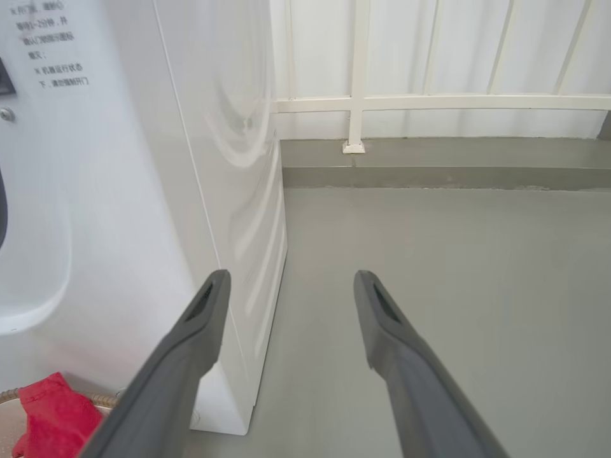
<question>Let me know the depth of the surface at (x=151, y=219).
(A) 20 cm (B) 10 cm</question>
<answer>(A) 20 cm</answer>
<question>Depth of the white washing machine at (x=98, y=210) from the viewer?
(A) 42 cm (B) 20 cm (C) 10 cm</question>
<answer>(B) 20 cm</answer>
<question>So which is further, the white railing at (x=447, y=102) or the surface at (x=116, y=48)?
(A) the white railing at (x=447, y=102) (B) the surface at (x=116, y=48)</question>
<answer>(A) the white railing at (x=447, y=102)</answer>
